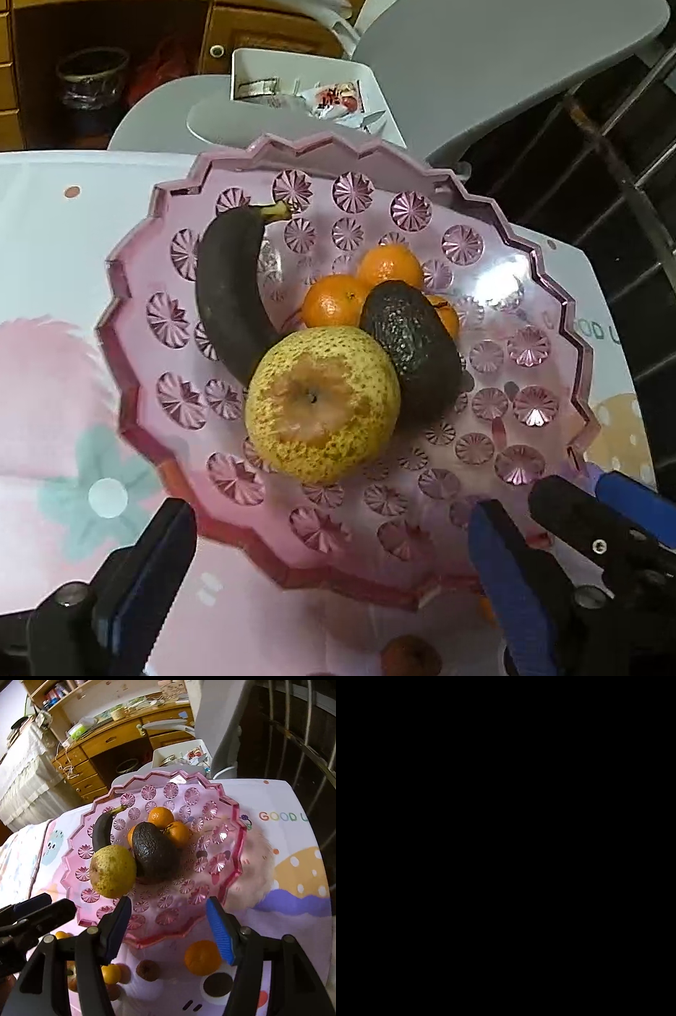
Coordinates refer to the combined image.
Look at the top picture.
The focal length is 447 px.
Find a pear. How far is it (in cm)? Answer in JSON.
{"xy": [322, 404], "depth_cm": 17.8}
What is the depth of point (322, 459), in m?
0.178
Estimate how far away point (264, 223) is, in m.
0.233
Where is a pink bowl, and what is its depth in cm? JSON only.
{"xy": [156, 364], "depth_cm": 18.3}
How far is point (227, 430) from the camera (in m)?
0.205
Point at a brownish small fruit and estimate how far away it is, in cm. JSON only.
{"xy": [409, 660], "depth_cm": 19.0}
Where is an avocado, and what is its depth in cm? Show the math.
Position in the image: (413, 350)
Endpoints: (388, 280), (439, 418)
Size in pixels = sqrt((439 - 388)**2 + (418 - 280)**2) = 147 px
Real size ~ 7.7 cm
Distance from the camera = focal length * real size / size in pixels = 447 * 7.7 / 147 = 23.4 cm
